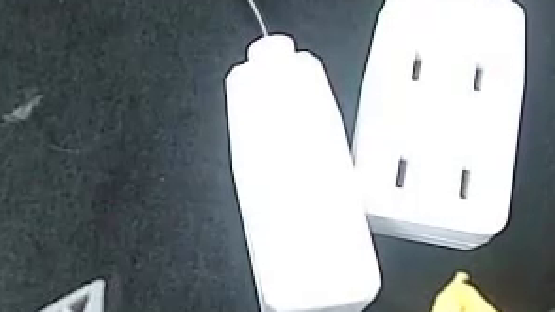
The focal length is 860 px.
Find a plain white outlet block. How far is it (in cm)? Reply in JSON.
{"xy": [297, 193], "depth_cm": 15.0}
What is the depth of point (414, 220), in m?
0.157
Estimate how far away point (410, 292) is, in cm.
17.0
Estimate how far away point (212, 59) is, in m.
0.184
